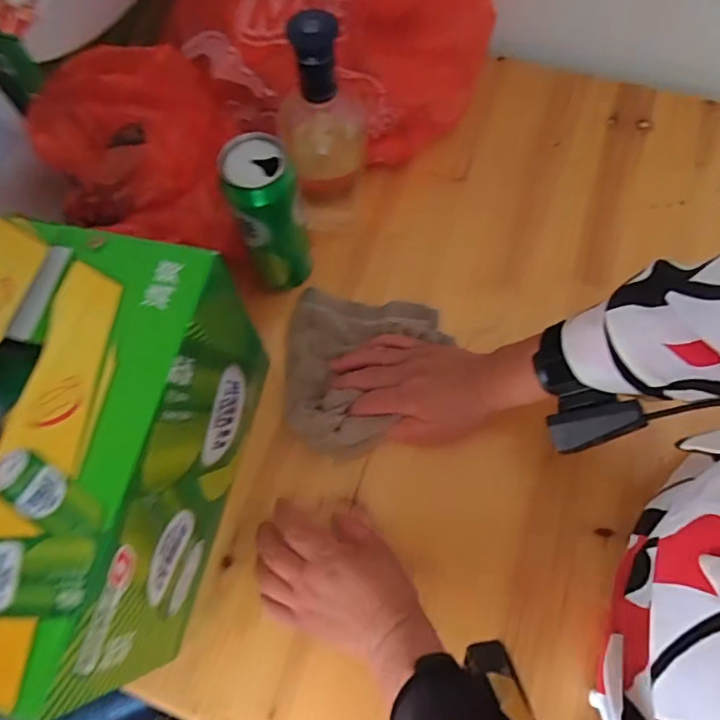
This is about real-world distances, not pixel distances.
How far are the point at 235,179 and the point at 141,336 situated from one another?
162 millimetres

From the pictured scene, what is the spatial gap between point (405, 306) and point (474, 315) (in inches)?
2.99

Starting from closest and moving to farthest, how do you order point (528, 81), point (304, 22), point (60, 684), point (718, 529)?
point (718, 529) → point (60, 684) → point (304, 22) → point (528, 81)

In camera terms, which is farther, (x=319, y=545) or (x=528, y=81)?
(x=528, y=81)

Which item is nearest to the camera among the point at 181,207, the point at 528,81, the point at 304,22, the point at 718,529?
the point at 718,529

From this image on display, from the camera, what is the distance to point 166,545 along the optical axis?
37.3 centimetres

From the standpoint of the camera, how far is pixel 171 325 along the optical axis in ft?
1.09

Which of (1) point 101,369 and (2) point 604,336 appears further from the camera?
(2) point 604,336

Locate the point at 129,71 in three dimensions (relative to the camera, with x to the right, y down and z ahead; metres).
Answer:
(-0.205, -0.257, 0.468)

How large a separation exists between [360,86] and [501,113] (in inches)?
7.13

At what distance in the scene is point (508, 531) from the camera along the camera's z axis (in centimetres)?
49.0

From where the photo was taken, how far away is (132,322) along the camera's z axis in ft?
1.08

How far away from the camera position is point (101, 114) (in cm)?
47.6

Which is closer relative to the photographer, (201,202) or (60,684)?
(60,684)

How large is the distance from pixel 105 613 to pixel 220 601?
18.2cm

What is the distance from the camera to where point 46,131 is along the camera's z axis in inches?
18.60

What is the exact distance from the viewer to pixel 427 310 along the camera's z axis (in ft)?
1.80

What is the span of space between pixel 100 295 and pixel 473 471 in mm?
348

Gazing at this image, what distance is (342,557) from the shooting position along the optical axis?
40.6 centimetres

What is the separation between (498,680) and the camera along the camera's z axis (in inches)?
14.39

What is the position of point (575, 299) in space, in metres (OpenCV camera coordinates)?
(0.222, -0.063, 0.561)

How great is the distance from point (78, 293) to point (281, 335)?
0.806 ft

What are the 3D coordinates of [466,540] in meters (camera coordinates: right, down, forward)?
(0.096, 0.163, 0.490)
